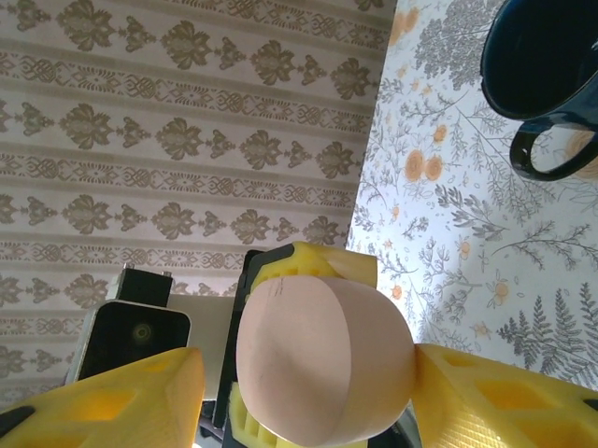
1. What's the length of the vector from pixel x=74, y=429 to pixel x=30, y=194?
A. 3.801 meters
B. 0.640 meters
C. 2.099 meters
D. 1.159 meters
B.
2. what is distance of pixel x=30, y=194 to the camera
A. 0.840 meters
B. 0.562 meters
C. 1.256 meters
B.
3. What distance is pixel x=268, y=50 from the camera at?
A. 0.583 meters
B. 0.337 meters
A.
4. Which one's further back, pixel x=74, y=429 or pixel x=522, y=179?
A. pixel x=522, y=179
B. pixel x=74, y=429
A.
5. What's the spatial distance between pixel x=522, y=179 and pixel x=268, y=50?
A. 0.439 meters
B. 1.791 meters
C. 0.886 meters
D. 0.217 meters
A.
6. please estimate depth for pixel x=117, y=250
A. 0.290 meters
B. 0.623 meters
B.
